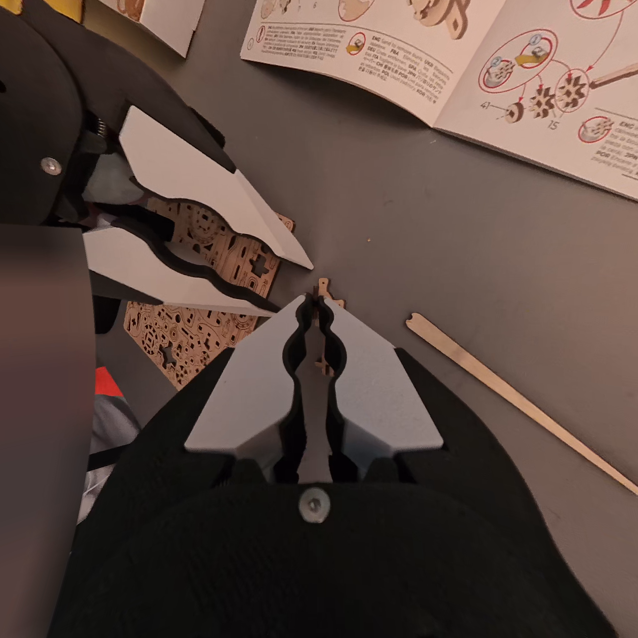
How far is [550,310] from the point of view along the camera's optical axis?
10.8 cm

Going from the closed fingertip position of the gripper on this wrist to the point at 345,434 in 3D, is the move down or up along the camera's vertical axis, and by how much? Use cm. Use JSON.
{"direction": "down", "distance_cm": 4.4}

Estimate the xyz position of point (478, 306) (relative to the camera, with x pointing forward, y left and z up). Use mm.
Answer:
(122, -72, 6)

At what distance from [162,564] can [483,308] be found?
5.25 inches

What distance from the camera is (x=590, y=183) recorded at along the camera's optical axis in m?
0.10

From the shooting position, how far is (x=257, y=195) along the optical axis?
5.02 inches

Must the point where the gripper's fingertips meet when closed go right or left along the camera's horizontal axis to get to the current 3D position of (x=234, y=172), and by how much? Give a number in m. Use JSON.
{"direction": "left", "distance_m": 0.036}

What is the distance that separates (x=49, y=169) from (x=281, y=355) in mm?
110

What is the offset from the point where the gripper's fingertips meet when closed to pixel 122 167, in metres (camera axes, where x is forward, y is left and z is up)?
(-0.029, 0.090, 0.057)

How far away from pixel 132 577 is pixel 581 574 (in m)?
0.17

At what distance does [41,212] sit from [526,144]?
192 millimetres

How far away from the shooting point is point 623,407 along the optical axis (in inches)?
3.93

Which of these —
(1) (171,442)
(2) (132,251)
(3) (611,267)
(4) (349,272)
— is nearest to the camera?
(1) (171,442)

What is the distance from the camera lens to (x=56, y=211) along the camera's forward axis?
0.11m

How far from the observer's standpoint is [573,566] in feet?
0.36

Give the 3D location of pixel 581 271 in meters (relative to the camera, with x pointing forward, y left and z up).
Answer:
(0.103, -0.101, 0.018)

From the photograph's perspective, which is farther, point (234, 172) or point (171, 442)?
point (234, 172)

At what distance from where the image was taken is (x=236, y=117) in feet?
0.61

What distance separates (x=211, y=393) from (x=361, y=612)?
0.06 metres

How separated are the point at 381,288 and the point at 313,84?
0.12 meters

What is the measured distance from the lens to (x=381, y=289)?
14.4cm

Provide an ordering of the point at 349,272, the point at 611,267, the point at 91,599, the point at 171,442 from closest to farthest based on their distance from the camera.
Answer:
1. the point at 91,599
2. the point at 171,442
3. the point at 611,267
4. the point at 349,272

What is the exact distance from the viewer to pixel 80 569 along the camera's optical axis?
0.149ft

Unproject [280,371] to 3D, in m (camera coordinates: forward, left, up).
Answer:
(0.086, 0.012, -0.017)

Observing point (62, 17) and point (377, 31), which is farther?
point (377, 31)

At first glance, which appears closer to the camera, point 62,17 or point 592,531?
point 62,17

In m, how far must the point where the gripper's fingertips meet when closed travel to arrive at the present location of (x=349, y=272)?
0.02
